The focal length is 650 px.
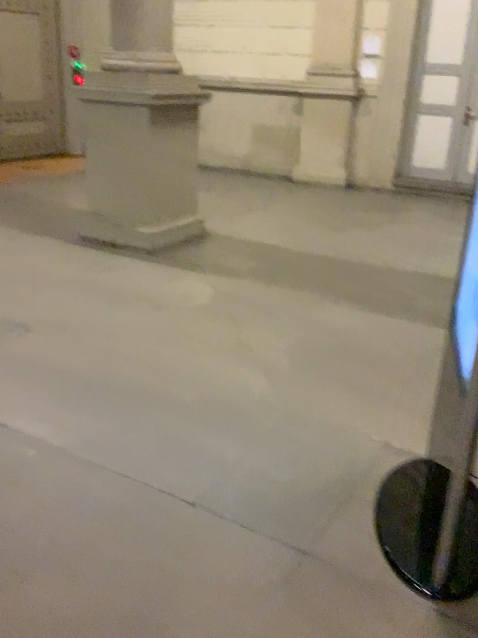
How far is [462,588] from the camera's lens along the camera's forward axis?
212 centimetres

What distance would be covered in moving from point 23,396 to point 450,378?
2.24 metres

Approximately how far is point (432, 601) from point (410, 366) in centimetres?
182

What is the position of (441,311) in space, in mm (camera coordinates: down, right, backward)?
(-53, 1447, -4641)

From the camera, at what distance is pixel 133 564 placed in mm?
2169

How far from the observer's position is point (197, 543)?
7.49 ft

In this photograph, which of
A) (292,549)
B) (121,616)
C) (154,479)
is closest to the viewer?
(121,616)

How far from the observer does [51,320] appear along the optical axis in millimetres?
4162

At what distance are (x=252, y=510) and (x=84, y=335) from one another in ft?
6.22

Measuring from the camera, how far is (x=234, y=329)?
13.7 ft

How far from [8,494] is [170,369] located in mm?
1277

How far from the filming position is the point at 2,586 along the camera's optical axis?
2.06 meters

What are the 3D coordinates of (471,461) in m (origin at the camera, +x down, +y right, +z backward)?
(0.47, 0.78, -2.17)

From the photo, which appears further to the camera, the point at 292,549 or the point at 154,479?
the point at 154,479

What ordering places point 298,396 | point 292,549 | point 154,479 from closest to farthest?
point 292,549 → point 154,479 → point 298,396

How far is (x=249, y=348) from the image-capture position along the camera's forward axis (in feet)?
12.8

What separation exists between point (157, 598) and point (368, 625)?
651 millimetres

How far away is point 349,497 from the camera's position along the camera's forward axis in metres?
2.57

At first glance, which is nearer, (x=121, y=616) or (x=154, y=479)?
(x=121, y=616)

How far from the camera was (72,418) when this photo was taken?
3.05 m

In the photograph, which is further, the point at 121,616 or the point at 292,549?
the point at 292,549

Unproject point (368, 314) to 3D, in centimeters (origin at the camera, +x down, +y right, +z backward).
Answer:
(-3, 90, -453)

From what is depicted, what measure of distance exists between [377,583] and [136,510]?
904mm
